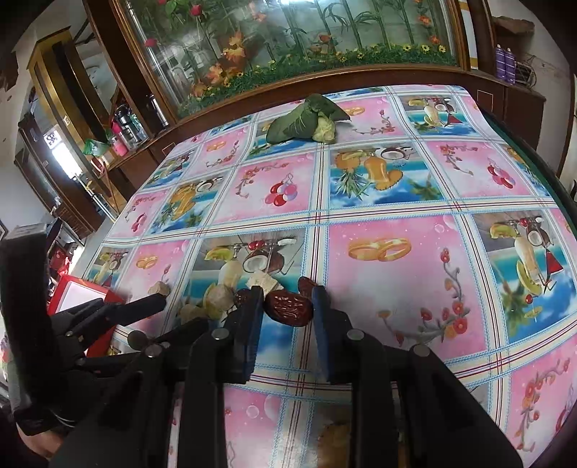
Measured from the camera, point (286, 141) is 36.2 centimeters away.
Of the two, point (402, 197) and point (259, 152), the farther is point (259, 152).
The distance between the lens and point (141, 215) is 37.2 centimeters.
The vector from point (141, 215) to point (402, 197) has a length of 43.8 centimeters.
